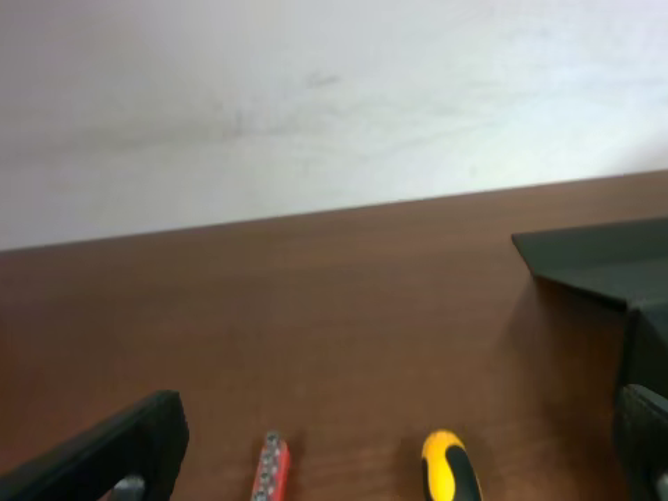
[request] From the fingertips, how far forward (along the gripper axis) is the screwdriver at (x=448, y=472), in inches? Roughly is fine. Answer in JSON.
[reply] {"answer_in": 4}
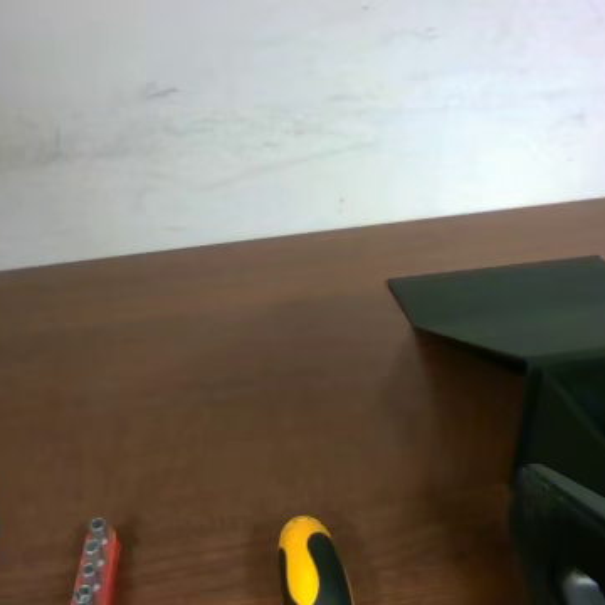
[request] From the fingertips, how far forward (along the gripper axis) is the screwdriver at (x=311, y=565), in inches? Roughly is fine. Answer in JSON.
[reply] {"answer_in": 4}
